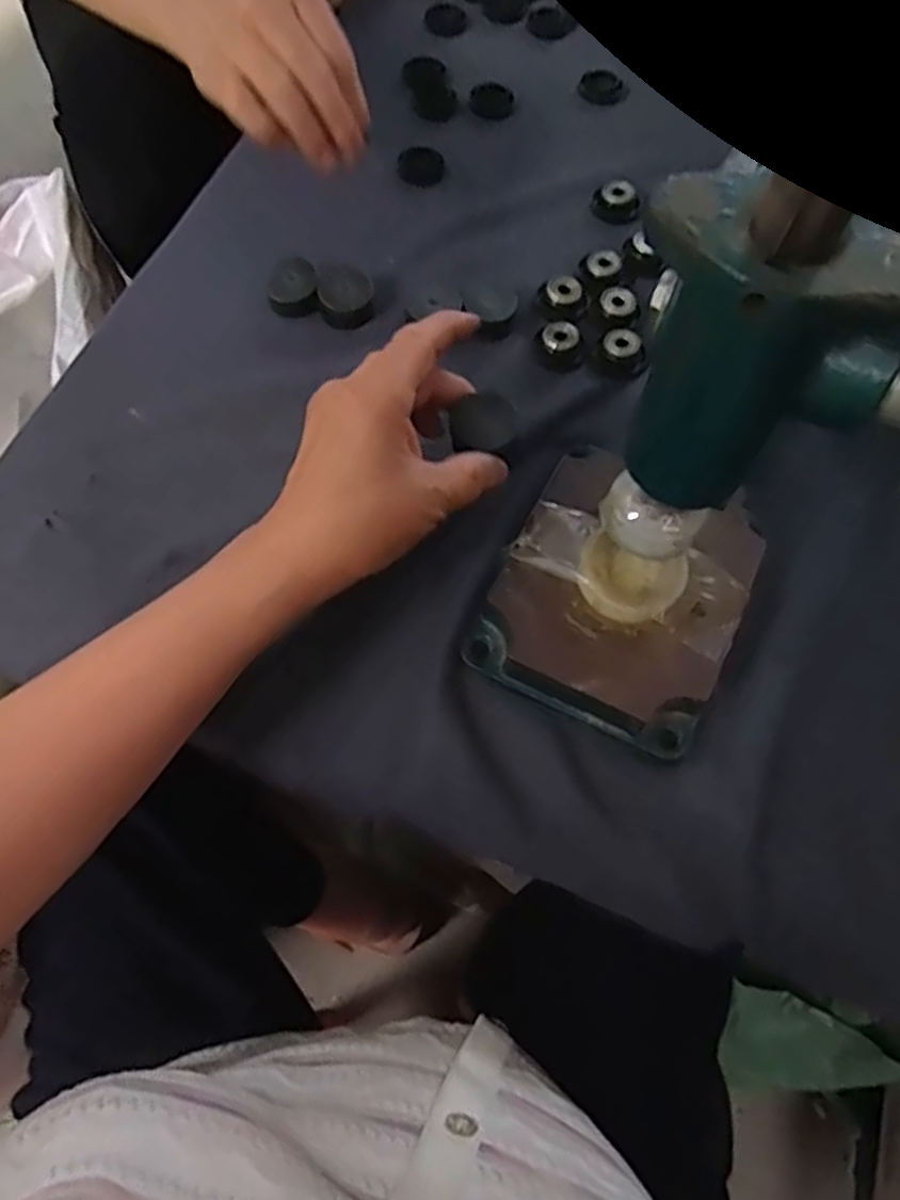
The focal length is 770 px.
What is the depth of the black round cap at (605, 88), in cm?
57.4
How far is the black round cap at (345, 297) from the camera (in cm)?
46.3
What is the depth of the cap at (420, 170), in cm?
53.0
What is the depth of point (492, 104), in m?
0.564
